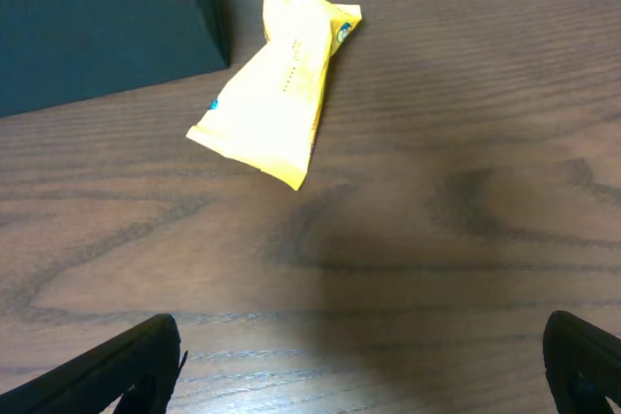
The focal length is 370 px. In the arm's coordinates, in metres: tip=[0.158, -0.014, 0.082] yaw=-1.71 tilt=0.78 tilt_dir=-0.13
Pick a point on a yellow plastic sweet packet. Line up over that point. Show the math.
Yellow plastic sweet packet: pixel (258, 125)
Spot straight below the gripper: (356, 343)
Offset right in the picture ≈ -0.054 m
Offset up in the picture ≈ 0.112 m
Picture right, in the arm's axes = (cos(yaw), sin(yaw)) = (cos(-1.71), sin(-1.71)) = (-0.139, -0.990)
Picture up, in the arm's axes = (-sin(yaw), cos(yaw)) = (0.990, -0.139)
Move = offset right × picture right + offset up × picture up = -0.054 × (-0.139, -0.990) + 0.112 × (0.990, -0.139) = (0.118, 0.038) m
New position = tip + move = (0.158, -0.014) + (0.118, 0.038) = (0.276, 0.024) m
Length of the move = √(0.118² + 0.038²) = 0.124 m
Lined up to begin with (within 0.02 m)? 0.124 ≥ 0.02, so no
